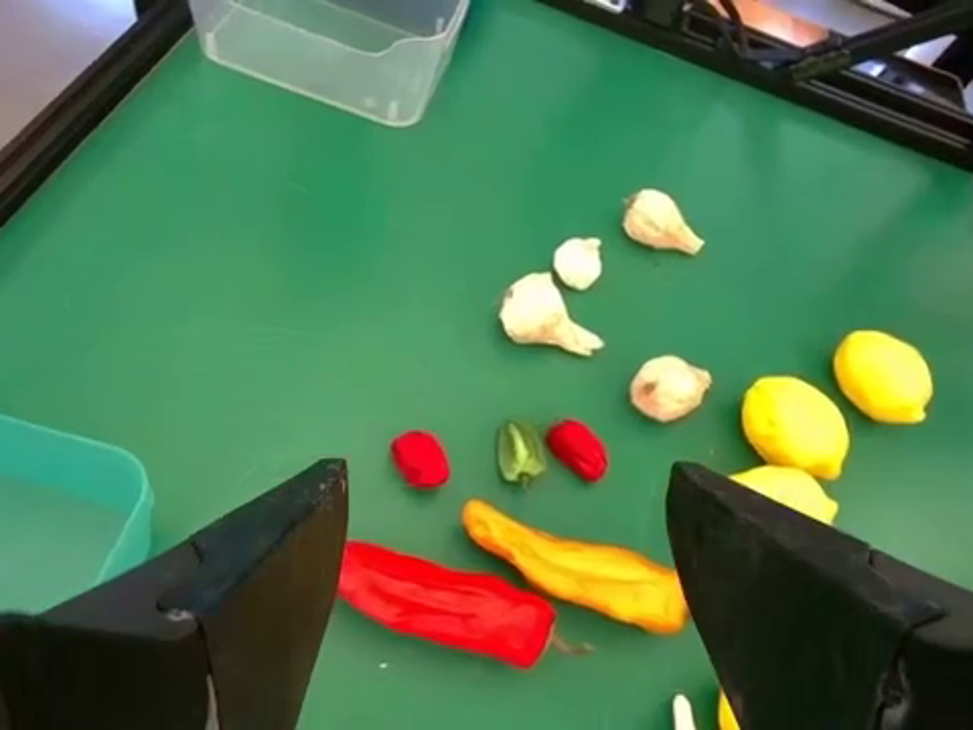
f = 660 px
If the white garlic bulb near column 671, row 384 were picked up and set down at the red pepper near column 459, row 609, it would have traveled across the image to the left.
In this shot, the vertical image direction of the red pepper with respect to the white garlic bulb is down.
